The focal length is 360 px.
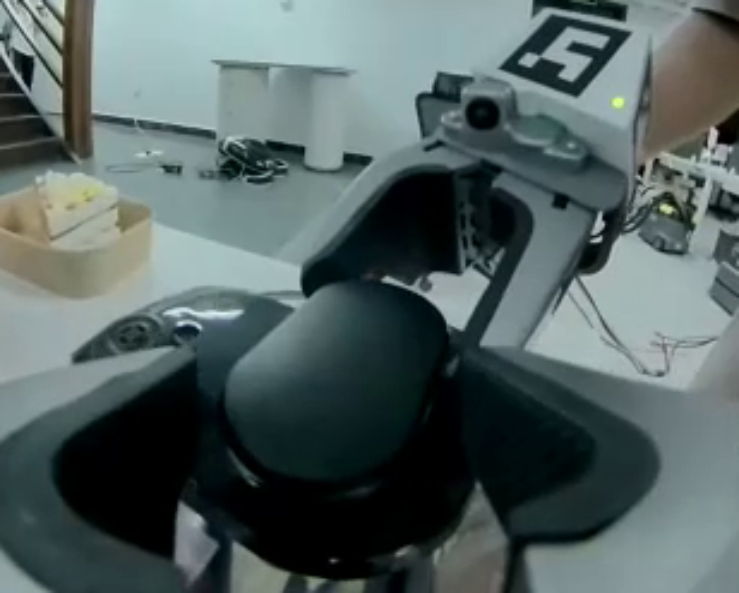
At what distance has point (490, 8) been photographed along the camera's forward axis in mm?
2012

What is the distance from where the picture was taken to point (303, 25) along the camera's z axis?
2.290 meters

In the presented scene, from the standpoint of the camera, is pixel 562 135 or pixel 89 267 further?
pixel 89 267

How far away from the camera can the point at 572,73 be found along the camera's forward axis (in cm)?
13.9

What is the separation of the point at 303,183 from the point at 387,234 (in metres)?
2.154

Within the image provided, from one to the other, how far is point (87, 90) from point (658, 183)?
5.327 m

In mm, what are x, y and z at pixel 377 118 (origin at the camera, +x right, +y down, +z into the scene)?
(88, -1388, 2613)

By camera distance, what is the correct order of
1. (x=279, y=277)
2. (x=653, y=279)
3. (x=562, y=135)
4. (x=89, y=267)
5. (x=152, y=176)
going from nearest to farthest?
(x=562, y=135) → (x=89, y=267) → (x=279, y=277) → (x=152, y=176) → (x=653, y=279)

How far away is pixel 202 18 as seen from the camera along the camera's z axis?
2.365m

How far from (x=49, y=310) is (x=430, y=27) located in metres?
2.863

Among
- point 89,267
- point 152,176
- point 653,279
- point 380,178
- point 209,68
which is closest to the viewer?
point 380,178

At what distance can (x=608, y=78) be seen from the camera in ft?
0.426

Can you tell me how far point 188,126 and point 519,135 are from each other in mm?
3696

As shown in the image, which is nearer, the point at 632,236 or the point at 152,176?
the point at 152,176

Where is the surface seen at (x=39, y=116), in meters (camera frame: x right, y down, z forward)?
(-2.372, -1.102, 1.737)

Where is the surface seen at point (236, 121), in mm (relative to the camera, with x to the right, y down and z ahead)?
(-1013, -1283, 2370)

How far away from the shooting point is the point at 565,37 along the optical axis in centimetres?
14.4

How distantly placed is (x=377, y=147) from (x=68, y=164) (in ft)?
7.646

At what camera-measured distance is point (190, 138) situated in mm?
2823

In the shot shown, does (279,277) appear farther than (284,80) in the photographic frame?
No

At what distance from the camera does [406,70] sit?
7.772 feet

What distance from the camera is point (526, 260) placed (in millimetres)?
143

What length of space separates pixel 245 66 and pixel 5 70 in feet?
6.606
